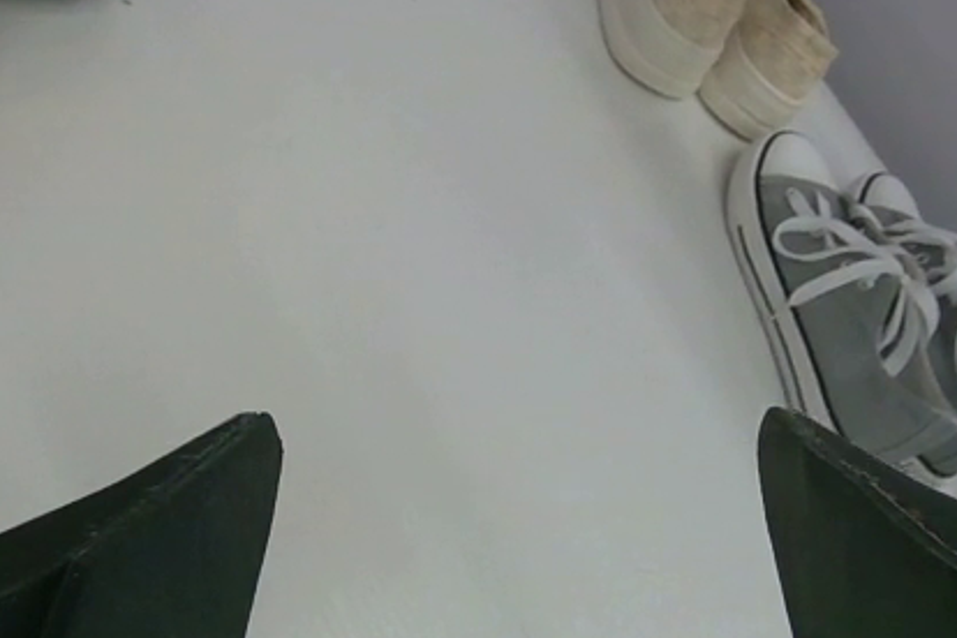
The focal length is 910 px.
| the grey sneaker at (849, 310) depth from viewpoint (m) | 0.55 |
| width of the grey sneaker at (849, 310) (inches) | 4 |
